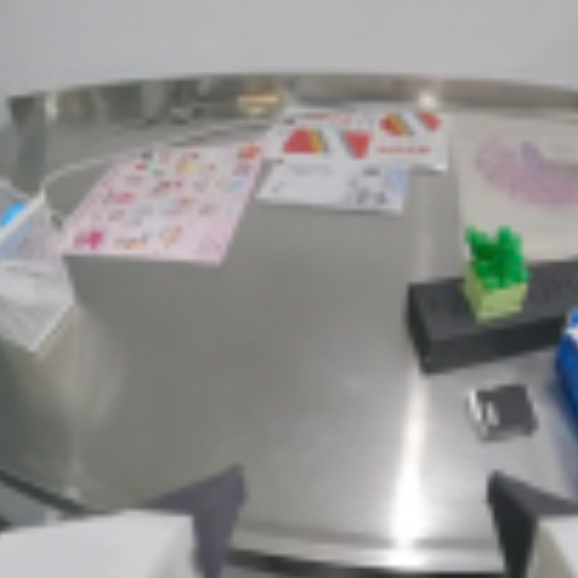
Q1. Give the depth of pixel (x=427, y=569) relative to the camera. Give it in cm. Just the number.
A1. 23.0

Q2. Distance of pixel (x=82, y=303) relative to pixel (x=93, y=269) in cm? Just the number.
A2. 4.5

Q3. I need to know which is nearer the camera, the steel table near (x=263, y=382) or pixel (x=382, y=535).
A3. pixel (x=382, y=535)

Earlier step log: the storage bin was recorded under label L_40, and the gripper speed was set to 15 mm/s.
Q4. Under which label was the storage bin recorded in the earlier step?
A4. L_40

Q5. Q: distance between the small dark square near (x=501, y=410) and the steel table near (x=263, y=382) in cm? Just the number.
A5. 15.9

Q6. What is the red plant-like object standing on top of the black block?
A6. The plant-like object is green, not red.

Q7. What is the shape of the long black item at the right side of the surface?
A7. A rectangular block.

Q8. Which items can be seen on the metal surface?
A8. Printed sheets, a black block, a green plant-like object, a small dark square item, a clear plastic bag and part of a blue object.

